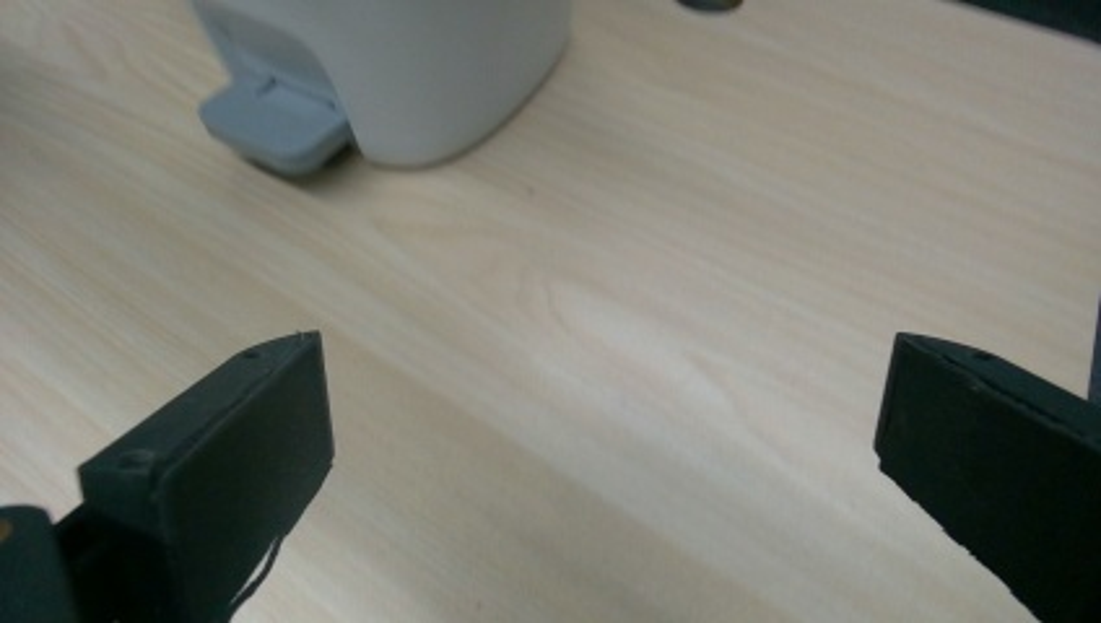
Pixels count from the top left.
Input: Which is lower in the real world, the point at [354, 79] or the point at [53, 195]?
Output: point at [53, 195]
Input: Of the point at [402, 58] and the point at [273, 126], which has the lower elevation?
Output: point at [273, 126]
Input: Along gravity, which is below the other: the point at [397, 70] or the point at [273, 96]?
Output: point at [273, 96]
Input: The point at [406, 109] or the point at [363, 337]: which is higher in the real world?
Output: point at [406, 109]
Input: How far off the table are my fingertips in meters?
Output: 0.112
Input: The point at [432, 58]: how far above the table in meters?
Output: 0.061
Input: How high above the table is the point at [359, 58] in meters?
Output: 0.066
